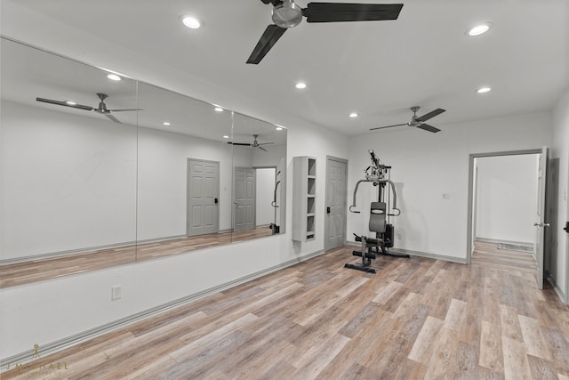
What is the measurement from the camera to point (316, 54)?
258cm

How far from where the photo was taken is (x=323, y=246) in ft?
18.1

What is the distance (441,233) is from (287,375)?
466cm

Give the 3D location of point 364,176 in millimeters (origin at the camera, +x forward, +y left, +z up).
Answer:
(6195, -1976, 331)

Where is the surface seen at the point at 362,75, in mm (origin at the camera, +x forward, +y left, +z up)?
(3035, -946, 1395)

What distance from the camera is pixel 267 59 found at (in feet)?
8.77

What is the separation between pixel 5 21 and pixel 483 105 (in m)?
5.72

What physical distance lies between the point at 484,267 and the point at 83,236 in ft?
20.3

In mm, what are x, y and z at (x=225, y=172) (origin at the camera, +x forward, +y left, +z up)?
(3621, 858, 258)

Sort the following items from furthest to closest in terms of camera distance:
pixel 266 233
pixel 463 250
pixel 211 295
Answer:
pixel 463 250, pixel 266 233, pixel 211 295

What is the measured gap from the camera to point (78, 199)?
2311 millimetres

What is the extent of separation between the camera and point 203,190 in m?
3.39

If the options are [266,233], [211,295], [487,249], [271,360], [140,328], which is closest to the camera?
[271,360]

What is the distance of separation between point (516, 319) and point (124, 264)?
428 cm

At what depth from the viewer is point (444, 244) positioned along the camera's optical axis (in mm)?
5164

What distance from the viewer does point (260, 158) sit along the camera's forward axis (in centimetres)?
411

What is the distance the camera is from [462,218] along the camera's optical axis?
4.97m

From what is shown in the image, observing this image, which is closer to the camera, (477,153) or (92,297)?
(92,297)

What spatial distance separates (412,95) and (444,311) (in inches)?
114

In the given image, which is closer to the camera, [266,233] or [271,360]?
[271,360]

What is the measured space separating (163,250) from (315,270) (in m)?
2.56

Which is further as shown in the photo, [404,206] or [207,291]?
[404,206]

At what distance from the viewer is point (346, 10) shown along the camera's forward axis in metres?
1.44
